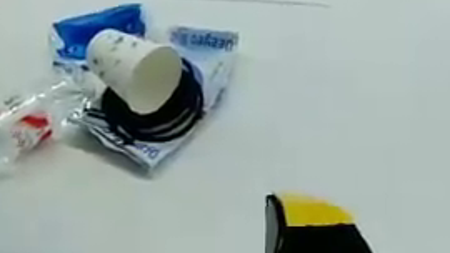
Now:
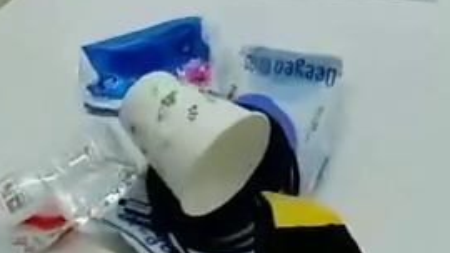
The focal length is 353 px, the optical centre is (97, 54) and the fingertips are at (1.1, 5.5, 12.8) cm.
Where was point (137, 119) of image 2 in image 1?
[97, 53]
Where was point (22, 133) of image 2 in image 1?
[4, 82]
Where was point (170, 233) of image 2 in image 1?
[119, 126]
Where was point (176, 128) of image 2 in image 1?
[123, 53]
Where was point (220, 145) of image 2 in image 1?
[151, 62]
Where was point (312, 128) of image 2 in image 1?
[213, 74]
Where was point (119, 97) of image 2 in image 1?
[79, 57]
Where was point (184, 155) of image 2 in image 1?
[127, 68]
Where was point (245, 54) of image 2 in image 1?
[171, 32]
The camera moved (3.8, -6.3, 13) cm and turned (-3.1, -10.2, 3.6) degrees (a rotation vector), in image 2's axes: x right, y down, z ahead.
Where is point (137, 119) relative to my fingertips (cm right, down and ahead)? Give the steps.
Match in image 1: (97, 53)
Lens distortion: small
Corrected for the turn = (97, 53) rotated by (3.1, 10.2, -3.6) degrees = (160, 32)
Shift in y = 32 - 119 = -87 px
Pixels from centre = 32 - 54 = -22 px
Depth = (focal length * move down - pixels from centre * move ahead) / shift = (353 * (-6.3) - (-22) * 13) / (-87) = (-2223.9 - (-286)) / (-87) = -1937.9 / (-87) = 22.3 cm
Right of the camera = (x - centre x) * depth / focal length = (137 - 97) * 22.3 / 353 = 2.5 cm
Down from the camera = (y - centre y) * depth / focal length = (119 - 54) * 22.3 / 353 = 4.1 cm
From the fingertips = (right, down, depth) - fingertips = (2.5, 4.1, 22.3) - (1.1, 5.5, 12.8) = (1.4, -1.4, 9.5) cm
If I closed now, would that point be between the fingertips? no
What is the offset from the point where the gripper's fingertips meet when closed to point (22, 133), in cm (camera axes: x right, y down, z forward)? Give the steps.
Match in image 1: (4, 82)
Lens distortion: small
Corrected for the turn = (4, 82) rotated by (3.1, 10.2, -3.6) degrees = (70, 66)
Shift in y = 66 - 133 = -67 px
Pixels from centre = 66 - 54 = 12 px
Depth = (focal length * move down - pixels from centre * move ahead) / shift = (353 * (-6.3) - 12 * 13) / (-67) = (-2223.9 - 156) / (-67) = -2379.9 / (-67) = 35.5 cm
Right of the camera ~ -7.8 cm
Down from the camera ~ 8.3 cm
From the fingertips = (right, down, depth) - fingertips = (-7.8, 8.3, 35.5) - (1.1, 5.5, 12.8) = (-8.9, 2.8, 22.7) cm
If I closed now, would that point be between the fingertips? no
